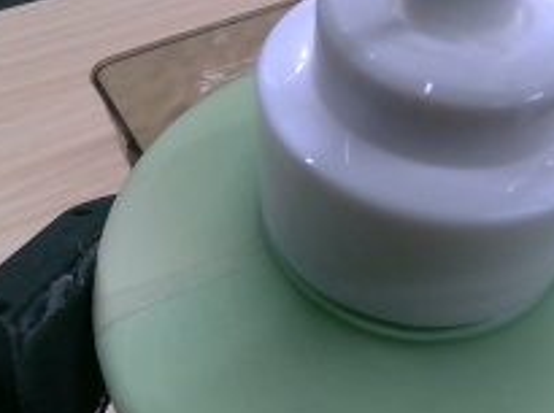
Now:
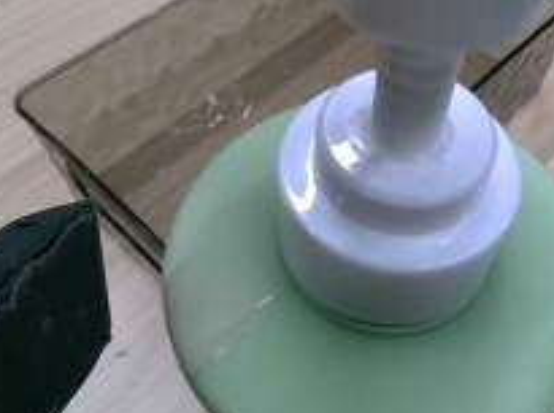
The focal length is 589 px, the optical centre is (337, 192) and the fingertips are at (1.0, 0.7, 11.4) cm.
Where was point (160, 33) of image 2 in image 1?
[258, 33]
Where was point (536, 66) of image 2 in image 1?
out of view
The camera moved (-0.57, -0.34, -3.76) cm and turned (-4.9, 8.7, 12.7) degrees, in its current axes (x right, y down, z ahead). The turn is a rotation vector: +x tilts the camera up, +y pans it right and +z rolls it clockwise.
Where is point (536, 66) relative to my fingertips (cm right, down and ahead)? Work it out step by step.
Same point in image 1: out of view, so can't triangulate
Depth ≈ 32.7 cm
Right of the camera = (x - centre x) * depth / focal length = (536 - 337) * 32.7 / 589 = 11.0 cm
Down from the camera = (y - centre y) * depth / focal length = (66 - 192) * 32.7 / 589 = -7.0 cm
Offset = (right, down, depth) - fingertips = (11.0, -7.0, 32.7) - (1.0, 0.7, 11.4) = (10.0, -7.7, 21.3) cm
Would closing now pinch that exact spot? no
